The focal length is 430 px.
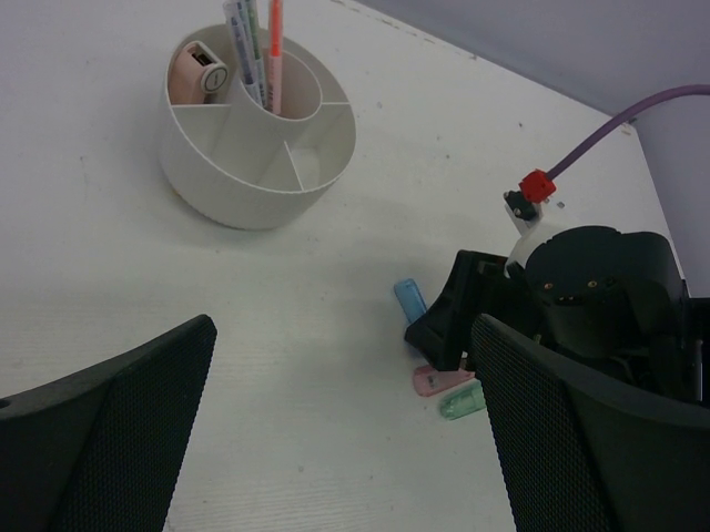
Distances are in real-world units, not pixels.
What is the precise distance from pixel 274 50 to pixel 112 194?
0.169 m

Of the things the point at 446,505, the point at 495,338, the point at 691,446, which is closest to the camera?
the point at 691,446

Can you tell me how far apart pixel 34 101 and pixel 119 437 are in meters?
0.353

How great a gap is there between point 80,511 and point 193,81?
30.0cm

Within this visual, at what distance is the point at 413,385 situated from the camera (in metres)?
0.418

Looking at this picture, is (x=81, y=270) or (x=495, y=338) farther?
(x=81, y=270)

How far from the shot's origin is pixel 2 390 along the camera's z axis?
26.9 cm

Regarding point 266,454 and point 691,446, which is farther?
point 266,454

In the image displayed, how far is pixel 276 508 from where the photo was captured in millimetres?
325

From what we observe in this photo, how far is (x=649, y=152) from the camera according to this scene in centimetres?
88.7

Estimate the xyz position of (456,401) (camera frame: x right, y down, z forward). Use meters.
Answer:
(0.093, 0.131, 0.427)

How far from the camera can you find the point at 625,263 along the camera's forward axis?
0.707 feet

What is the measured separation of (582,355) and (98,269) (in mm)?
332

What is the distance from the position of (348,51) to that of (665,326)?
45.8cm

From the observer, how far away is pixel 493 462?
0.435m

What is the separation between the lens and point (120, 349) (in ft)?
1.009

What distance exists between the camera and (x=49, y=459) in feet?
0.242

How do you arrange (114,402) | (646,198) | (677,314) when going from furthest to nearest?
(646,198) → (677,314) → (114,402)

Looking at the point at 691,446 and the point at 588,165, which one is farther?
the point at 588,165

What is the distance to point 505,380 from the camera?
4.66 inches

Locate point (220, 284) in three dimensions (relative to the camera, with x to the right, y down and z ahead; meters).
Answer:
(-0.118, 0.012, 0.358)

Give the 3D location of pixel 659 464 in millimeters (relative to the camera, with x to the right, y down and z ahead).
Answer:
(44, 29, 63)

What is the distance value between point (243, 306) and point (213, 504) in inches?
5.83
